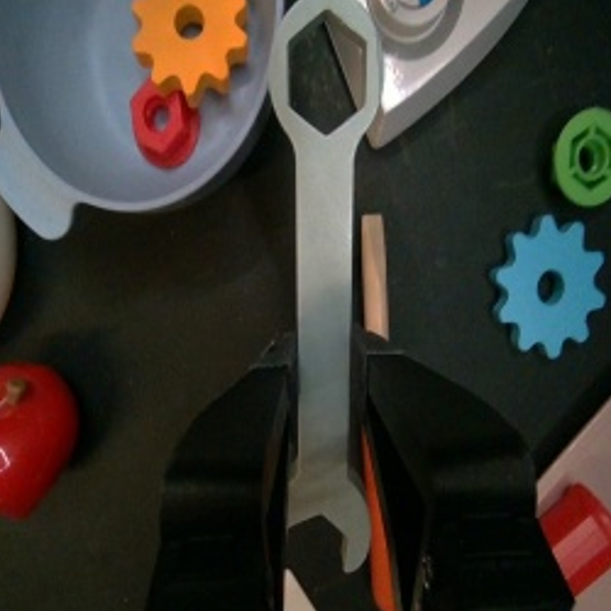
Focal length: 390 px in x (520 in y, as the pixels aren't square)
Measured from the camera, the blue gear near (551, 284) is 193 millimetres away.
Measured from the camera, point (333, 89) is 193 millimetres away.
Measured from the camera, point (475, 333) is 195 millimetres away.
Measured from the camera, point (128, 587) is 212 millimetres away.
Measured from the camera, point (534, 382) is 195 millimetres away.
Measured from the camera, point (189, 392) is 206 millimetres away.
